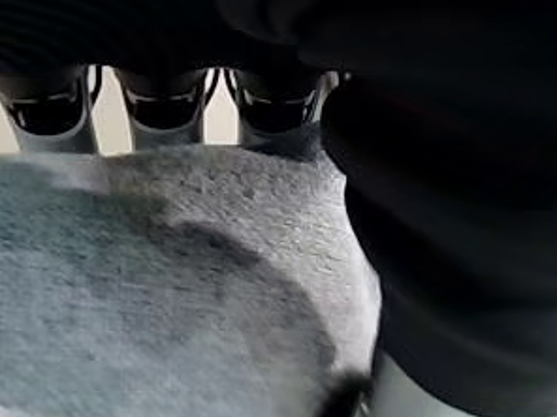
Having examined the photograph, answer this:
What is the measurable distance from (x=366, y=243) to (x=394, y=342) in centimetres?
1.6

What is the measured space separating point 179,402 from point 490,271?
6.4 centimetres

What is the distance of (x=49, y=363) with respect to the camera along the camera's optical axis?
0.329 ft

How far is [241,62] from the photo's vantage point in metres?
0.117

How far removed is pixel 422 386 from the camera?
83 millimetres

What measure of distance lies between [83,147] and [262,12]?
83 millimetres

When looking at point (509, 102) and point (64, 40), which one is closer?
point (509, 102)

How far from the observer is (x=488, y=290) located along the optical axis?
0.220 ft

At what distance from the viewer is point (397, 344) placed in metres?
0.083

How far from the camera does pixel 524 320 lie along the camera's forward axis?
6.6 centimetres

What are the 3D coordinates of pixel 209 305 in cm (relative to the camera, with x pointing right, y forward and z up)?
(-1.3, 11.0, -1.8)

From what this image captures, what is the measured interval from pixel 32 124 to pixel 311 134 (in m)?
0.060

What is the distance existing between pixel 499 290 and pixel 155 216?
6.6cm

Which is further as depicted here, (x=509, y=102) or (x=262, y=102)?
(x=262, y=102)

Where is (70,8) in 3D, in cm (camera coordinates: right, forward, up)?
(-3.3, 10.1, 3.1)

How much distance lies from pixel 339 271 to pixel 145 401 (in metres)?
0.046

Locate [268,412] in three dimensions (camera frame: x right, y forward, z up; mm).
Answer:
(-2, 108, -39)

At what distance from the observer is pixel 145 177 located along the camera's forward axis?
11.4 cm

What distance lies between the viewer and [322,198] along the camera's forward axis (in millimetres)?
122

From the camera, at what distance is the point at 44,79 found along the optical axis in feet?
0.389
